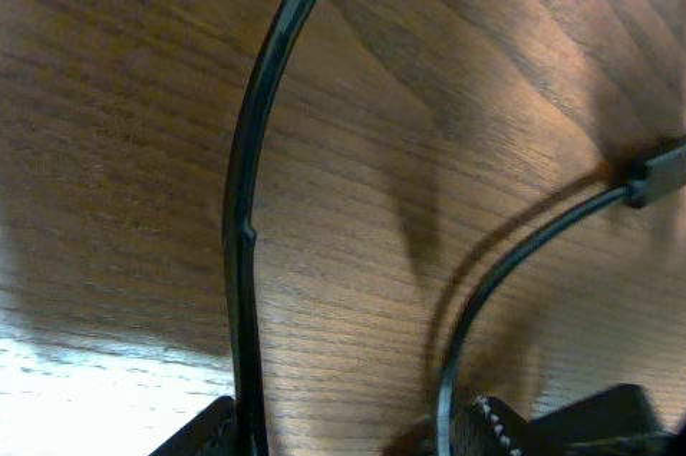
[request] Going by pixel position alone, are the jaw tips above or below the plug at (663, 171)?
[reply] Below.
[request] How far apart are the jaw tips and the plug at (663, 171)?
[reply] About 0.123 m.
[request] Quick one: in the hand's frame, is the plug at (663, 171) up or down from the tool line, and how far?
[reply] Up by 0.033 m.
